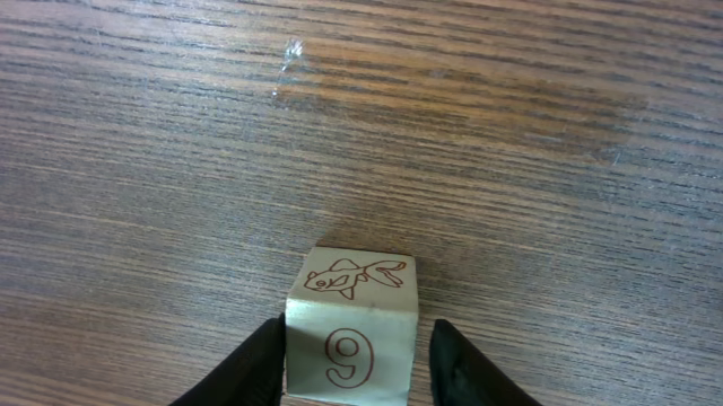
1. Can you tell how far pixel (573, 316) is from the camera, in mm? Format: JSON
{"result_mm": 109}
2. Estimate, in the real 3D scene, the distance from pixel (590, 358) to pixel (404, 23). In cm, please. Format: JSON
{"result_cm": 11.3}
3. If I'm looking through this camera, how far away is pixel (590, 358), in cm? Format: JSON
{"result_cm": 11.3}
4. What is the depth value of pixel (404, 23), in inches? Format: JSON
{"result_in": 3.5}
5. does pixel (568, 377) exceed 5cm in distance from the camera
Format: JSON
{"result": true}
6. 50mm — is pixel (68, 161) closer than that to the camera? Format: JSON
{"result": false}
